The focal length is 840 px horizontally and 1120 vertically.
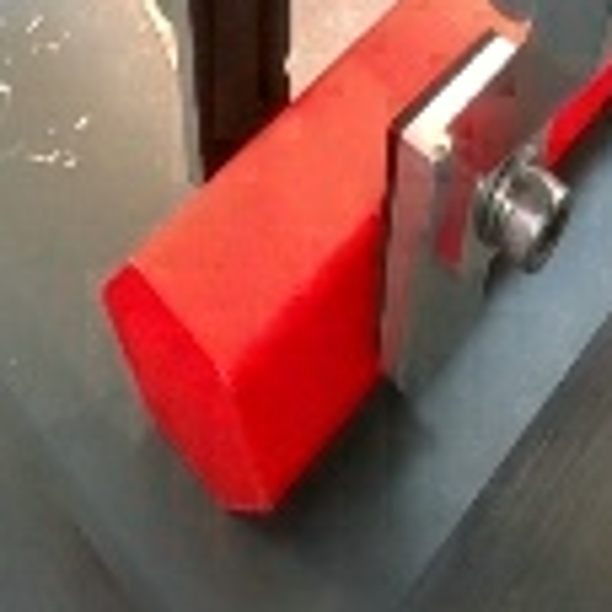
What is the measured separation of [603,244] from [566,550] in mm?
73

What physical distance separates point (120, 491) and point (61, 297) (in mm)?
35

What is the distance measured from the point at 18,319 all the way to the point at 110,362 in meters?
0.020

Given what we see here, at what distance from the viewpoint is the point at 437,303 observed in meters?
0.135

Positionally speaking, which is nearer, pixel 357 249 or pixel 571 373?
pixel 357 249

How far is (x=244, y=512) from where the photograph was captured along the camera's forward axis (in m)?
0.148

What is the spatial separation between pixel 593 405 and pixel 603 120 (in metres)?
0.069

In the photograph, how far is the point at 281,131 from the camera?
0.145 metres

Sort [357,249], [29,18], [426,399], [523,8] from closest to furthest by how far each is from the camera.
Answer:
1. [523,8]
2. [357,249]
3. [426,399]
4. [29,18]

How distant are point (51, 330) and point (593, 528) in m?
0.103

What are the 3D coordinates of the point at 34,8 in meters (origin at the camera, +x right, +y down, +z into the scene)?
(-0.065, -0.053, 0.203)

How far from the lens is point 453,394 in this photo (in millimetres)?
160

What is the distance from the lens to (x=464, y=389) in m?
0.161

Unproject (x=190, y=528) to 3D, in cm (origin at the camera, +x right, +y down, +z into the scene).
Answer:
(-2.0, 3.0, 14.6)

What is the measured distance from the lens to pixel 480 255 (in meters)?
0.127

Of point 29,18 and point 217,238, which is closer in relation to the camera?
point 217,238

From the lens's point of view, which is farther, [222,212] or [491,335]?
[491,335]

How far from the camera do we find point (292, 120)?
0.146 meters

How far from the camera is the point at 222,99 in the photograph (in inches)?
6.04

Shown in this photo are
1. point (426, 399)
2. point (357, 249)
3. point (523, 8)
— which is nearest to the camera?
point (523, 8)

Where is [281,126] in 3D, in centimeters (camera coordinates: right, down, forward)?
(-0.4, -2.3, 14.5)

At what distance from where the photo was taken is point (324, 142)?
14.4 cm

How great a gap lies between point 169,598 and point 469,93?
0.078 metres
